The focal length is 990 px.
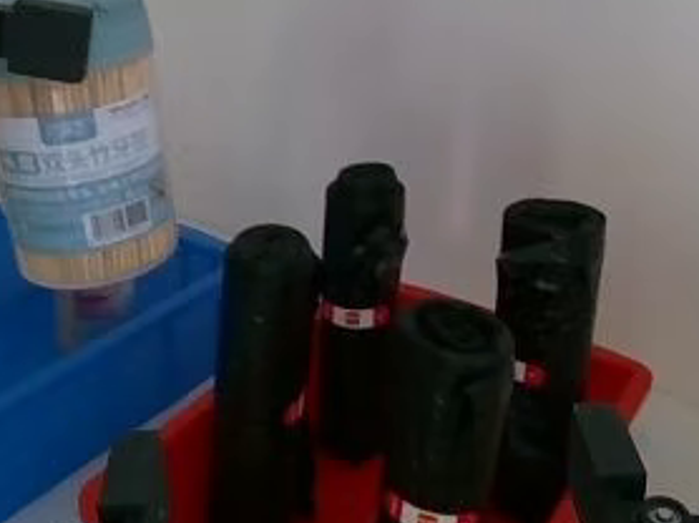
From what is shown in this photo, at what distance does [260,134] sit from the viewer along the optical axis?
71.8 centimetres

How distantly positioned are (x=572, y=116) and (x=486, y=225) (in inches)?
3.83

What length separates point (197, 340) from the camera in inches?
22.52

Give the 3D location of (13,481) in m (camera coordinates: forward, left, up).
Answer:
(0.481, 0.158, -0.103)

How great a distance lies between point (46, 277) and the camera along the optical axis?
10.76 inches

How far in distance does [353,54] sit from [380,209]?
0.207m

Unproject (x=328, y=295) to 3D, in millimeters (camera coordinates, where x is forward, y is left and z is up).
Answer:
(504, 11, -16)

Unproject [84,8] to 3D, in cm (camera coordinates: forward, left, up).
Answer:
(23.3, 6.4, 6.1)

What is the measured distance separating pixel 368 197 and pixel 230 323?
104 mm

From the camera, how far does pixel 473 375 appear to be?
0.344 m

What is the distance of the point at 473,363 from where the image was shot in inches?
13.52

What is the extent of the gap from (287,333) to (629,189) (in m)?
0.271

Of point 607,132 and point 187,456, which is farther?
point 607,132

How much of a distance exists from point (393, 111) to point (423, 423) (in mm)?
332

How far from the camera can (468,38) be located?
601 millimetres

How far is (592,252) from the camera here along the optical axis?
1.443 ft

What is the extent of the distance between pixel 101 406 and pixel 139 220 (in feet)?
0.888

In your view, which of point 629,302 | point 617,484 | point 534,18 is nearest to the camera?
point 617,484

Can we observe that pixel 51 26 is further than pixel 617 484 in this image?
Yes

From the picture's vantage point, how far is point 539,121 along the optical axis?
0.599 metres

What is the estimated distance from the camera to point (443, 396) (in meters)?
0.349

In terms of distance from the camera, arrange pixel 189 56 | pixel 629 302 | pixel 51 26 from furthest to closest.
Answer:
pixel 189 56 > pixel 629 302 > pixel 51 26

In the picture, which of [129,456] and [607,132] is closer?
[129,456]
